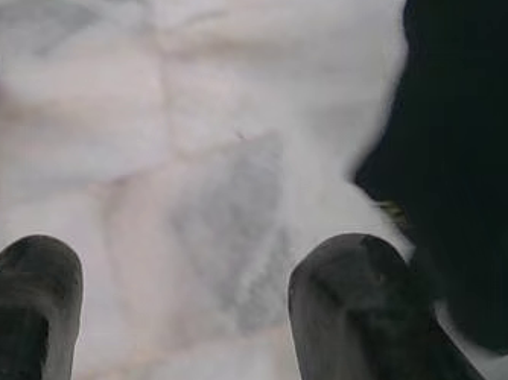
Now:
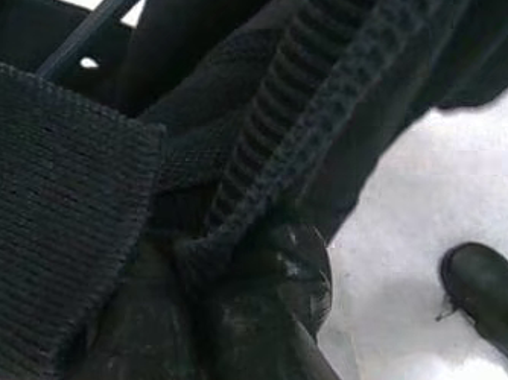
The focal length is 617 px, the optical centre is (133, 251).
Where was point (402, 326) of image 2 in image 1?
out of view
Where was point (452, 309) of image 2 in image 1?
out of view
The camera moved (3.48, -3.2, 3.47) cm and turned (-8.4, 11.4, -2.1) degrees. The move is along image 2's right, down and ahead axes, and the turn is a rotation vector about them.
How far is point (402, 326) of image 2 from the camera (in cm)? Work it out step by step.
Match in image 1: out of view, so can't triangulate
Estimated depth ≈ 65.0 cm
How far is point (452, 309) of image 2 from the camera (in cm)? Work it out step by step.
Match in image 1: out of view, so can't triangulate
Estimated depth ≈ 64.5 cm
